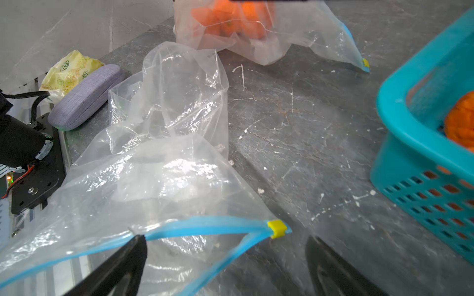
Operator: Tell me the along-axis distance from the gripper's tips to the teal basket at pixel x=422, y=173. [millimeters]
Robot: 28 millimeters.
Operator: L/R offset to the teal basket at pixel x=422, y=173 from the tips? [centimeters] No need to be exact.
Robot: Right: 12 centimeters.
